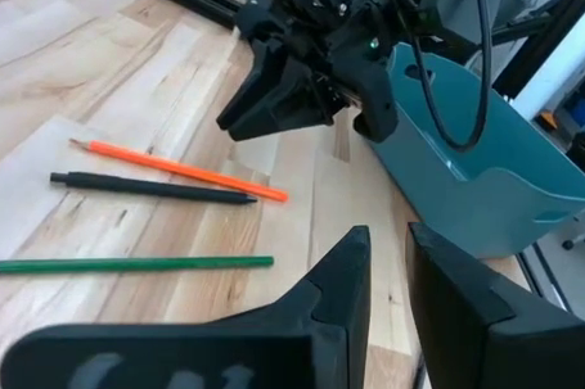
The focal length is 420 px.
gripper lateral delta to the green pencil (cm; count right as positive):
-17.8
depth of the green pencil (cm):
23.1
